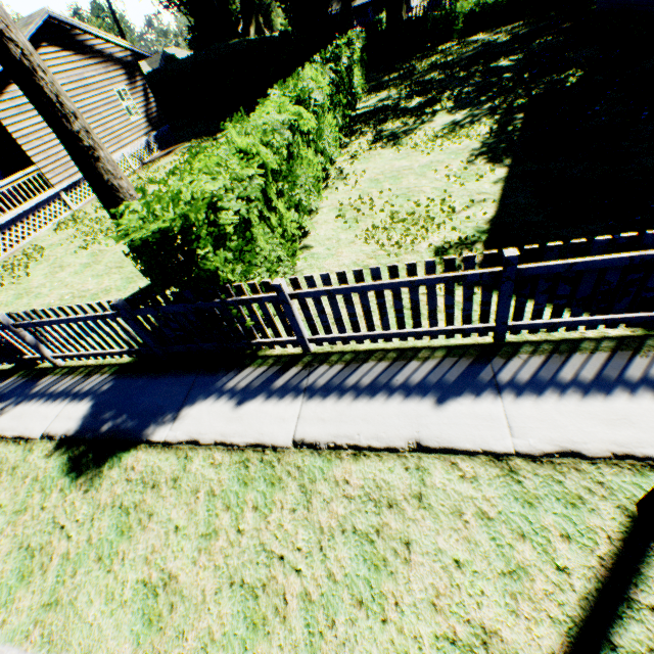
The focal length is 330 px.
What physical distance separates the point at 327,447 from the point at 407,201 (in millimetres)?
5903

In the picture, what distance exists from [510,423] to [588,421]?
66cm

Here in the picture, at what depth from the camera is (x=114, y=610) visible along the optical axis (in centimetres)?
294

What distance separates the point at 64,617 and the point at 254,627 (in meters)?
1.90

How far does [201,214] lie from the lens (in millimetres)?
3576

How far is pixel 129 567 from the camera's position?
3172 mm

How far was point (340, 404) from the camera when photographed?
3891 mm

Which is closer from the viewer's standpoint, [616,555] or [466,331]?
[616,555]

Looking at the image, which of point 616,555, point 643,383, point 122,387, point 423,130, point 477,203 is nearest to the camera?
point 616,555

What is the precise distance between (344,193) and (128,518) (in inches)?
314

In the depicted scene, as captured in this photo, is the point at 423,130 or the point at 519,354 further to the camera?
the point at 423,130

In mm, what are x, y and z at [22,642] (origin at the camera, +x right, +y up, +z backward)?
(-2740, -2841, -2947)

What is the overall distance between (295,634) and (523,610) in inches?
65.9

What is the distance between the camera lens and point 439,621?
236cm

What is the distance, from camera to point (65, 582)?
322 cm

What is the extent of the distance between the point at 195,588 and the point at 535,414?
140 inches

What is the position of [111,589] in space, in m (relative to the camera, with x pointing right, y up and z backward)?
(-2.02, -2.46, -3.07)

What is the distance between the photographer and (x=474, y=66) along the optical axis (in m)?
15.4

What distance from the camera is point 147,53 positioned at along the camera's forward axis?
19.6 m

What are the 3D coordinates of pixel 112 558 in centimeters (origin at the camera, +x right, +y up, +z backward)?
(-214, -232, -327)

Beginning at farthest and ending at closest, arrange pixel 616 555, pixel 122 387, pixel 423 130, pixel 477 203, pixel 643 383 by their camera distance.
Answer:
pixel 423 130, pixel 477 203, pixel 122 387, pixel 643 383, pixel 616 555

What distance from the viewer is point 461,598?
95.1 inches

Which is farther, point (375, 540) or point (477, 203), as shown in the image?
point (477, 203)
